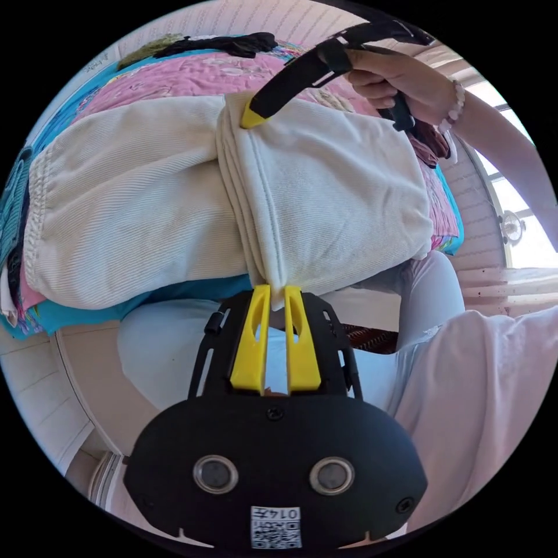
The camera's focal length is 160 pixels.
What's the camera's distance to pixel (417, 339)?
257 millimeters
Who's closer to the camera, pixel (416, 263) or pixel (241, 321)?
Pixel (241, 321)
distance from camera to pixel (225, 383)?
59 millimeters
